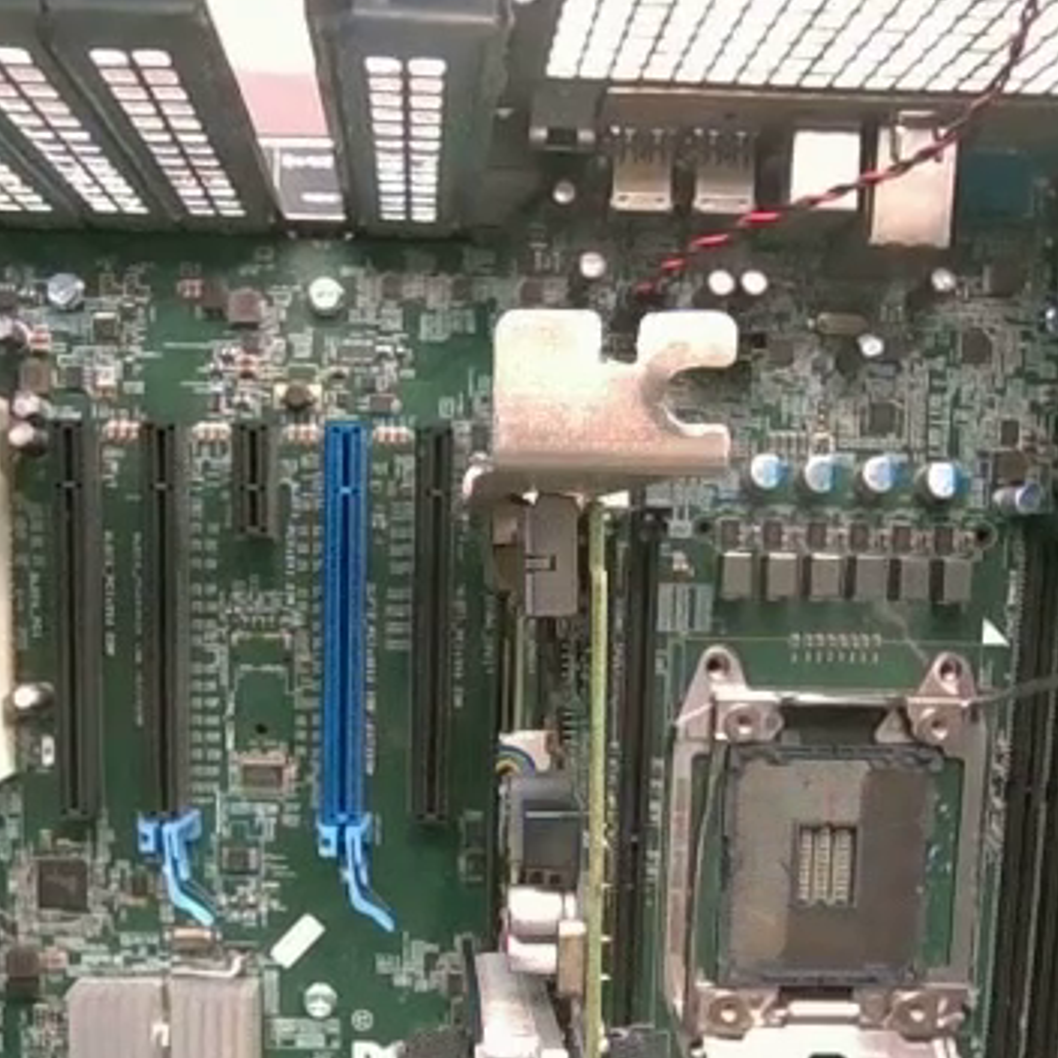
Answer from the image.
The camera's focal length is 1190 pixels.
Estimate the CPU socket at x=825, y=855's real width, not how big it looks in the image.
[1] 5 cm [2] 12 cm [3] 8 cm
3
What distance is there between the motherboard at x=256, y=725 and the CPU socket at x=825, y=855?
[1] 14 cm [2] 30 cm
1
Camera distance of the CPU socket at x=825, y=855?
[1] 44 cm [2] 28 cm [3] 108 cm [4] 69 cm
2
